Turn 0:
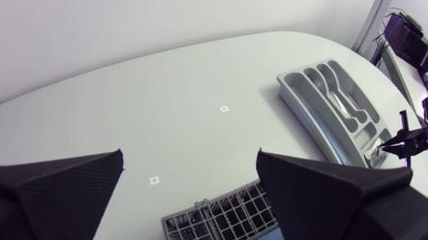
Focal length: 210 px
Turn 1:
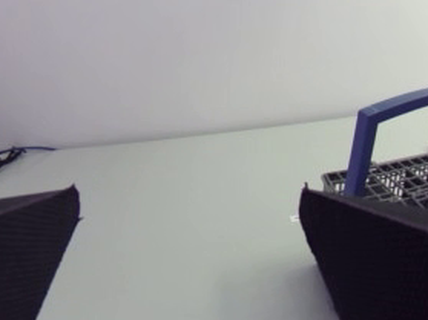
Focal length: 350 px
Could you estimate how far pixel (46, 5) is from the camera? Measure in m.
0.653 m
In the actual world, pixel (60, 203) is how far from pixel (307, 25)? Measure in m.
0.770 m
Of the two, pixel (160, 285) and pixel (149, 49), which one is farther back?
pixel (149, 49)
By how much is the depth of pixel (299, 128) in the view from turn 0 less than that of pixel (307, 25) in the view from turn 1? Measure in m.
0.237 m
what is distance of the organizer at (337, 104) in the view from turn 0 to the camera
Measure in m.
0.536 m
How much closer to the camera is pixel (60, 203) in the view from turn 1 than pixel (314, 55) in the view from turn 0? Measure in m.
0.613 m
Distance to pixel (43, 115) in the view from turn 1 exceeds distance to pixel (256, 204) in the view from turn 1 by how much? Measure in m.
0.237 m
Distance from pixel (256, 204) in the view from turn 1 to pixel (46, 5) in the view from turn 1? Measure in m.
0.611 m
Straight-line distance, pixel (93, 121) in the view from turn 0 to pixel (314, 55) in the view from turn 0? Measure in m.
0.762 m
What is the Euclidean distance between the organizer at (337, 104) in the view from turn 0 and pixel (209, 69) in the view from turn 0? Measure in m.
0.391 m
